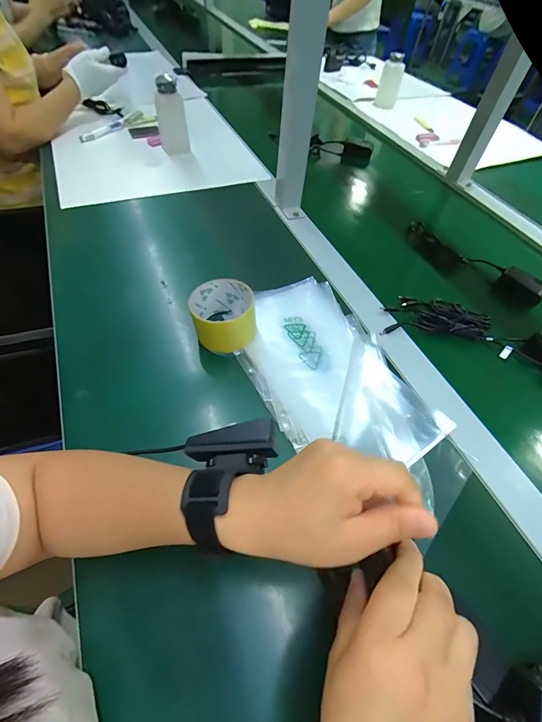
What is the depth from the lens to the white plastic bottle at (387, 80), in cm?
103.4
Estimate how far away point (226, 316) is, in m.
0.41
